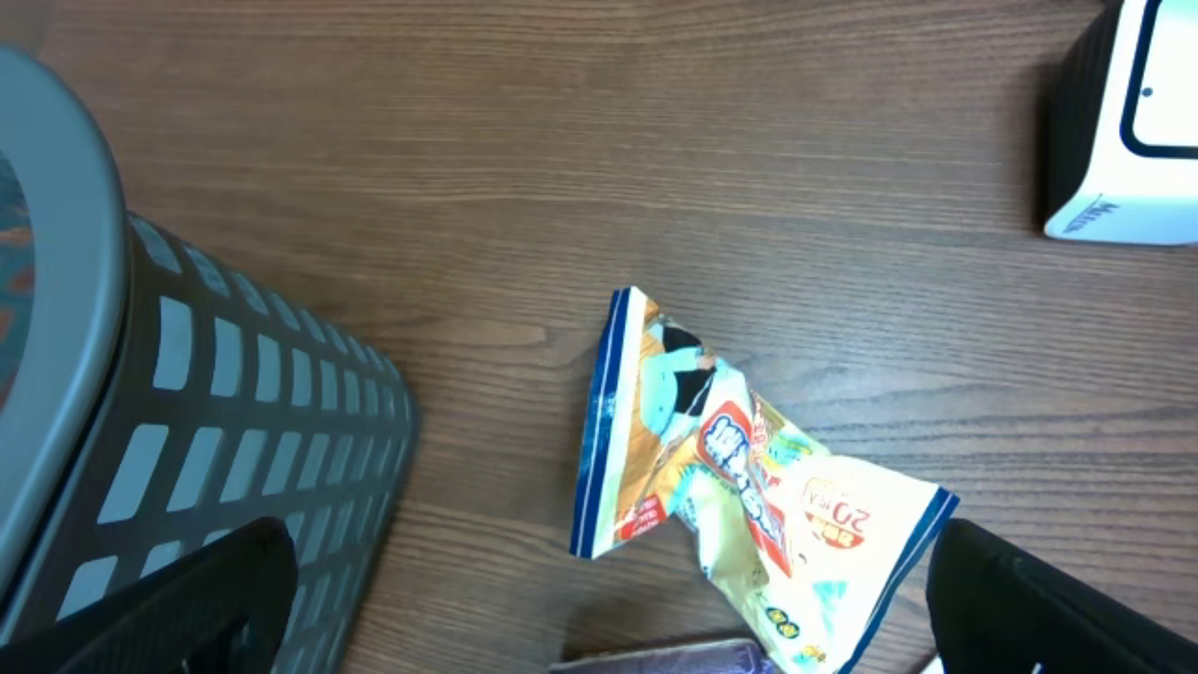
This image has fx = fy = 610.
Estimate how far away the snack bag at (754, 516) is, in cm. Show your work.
Physical span ≈ 18.2 cm
Edges: (587, 410), (887, 601)
Span in the image = √((887 - 587)² + (601 - 410)²) = 356 px
Distance from the camera = focal length × physical span / span in the image = 610 × 18.2 / 356 = 31.2 cm
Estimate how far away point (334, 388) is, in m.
0.27
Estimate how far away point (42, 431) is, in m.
0.12
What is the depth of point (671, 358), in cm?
29.4
